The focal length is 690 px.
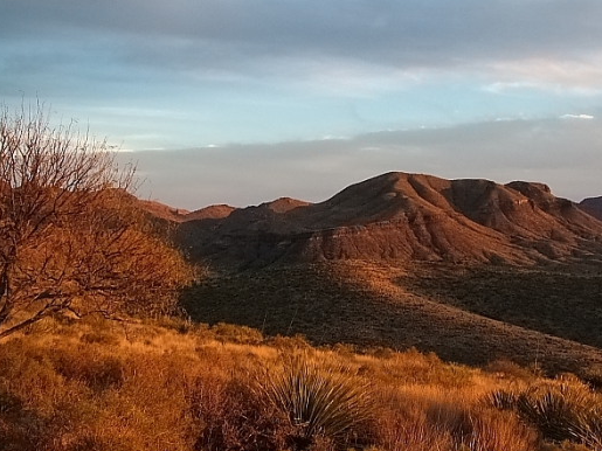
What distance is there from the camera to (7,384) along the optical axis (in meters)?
9.55

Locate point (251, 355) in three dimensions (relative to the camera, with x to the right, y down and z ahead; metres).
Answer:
(-1.36, 3.63, 19.42)

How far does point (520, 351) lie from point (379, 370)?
19302 millimetres

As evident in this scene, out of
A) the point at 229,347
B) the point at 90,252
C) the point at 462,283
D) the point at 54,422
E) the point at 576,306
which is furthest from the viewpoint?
the point at 462,283

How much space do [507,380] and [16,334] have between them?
1354cm

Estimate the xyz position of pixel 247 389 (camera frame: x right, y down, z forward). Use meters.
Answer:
(-0.67, 2.07, 8.78)

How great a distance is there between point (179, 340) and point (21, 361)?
12.3m

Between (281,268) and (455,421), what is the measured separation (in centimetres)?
6450

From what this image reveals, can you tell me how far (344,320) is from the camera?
46.2 meters

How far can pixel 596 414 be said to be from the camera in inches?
360

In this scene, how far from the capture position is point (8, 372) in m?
10.9

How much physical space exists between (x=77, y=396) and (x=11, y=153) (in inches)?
215

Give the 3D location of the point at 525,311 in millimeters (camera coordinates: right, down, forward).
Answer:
(17240, 6607, 52451)

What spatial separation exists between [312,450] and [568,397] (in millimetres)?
4557

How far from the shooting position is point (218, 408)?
26.5 feet

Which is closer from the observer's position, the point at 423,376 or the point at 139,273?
the point at 139,273

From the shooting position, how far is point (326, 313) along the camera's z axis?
48.9m

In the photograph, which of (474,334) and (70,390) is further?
(474,334)

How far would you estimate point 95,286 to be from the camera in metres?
11.8

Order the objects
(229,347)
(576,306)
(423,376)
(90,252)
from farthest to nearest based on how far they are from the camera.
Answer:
1. (576,306)
2. (229,347)
3. (423,376)
4. (90,252)

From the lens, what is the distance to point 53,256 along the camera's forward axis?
11.8 metres

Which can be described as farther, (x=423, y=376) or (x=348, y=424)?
(x=423, y=376)

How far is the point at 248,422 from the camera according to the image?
26.3 feet
